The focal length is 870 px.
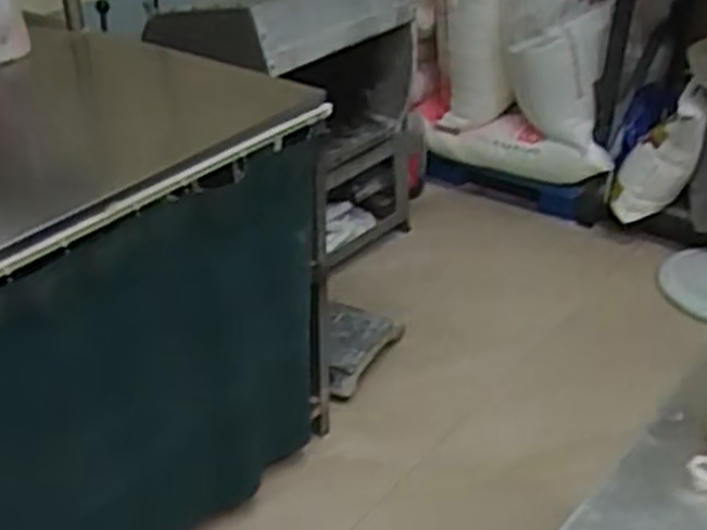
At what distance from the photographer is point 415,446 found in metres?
1.968

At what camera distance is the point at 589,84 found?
2691 millimetres

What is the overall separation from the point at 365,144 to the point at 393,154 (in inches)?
6.48

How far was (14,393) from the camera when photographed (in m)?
1.044

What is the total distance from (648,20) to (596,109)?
293 mm

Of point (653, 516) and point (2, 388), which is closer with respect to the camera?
point (653, 516)

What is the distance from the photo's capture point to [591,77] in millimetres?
2724

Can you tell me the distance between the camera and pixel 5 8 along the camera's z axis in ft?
5.746

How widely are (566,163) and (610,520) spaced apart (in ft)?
7.644

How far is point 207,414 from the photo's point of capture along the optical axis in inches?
57.90

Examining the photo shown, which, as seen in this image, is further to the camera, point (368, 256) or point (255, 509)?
point (368, 256)

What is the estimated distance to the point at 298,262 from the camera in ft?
5.145

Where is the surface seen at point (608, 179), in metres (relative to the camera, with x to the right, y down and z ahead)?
(0.762, -0.253, 2.683)

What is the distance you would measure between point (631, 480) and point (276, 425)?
0.927 metres

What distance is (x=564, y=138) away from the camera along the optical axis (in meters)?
2.773

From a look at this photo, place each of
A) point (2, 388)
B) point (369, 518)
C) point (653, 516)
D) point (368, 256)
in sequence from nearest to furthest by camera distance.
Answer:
point (653, 516)
point (2, 388)
point (369, 518)
point (368, 256)

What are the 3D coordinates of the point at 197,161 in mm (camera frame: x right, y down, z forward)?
(-245, -161, 1349)

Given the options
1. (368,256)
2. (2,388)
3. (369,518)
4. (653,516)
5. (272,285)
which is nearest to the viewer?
(653,516)

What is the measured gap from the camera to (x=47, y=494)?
1.009 meters

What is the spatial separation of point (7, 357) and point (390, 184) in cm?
183.5

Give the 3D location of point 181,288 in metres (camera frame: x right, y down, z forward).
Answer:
(-0.281, 0.039, 1.401)

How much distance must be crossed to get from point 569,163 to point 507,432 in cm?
119.5
